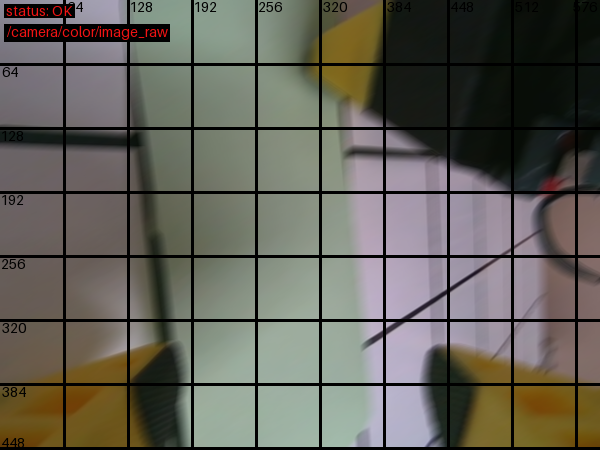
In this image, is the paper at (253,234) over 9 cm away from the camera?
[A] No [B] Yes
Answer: [B]
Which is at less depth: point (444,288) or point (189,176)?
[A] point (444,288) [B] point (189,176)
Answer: [B]
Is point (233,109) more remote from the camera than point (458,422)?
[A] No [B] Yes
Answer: [B]
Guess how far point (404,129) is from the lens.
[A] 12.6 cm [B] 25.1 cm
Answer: [A]
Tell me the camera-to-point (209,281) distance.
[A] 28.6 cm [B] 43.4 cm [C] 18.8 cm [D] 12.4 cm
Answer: [D]
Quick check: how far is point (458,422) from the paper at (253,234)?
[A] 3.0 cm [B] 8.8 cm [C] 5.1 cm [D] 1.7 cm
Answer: [B]
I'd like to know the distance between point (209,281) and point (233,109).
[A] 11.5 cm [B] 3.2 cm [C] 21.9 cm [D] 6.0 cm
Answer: [D]
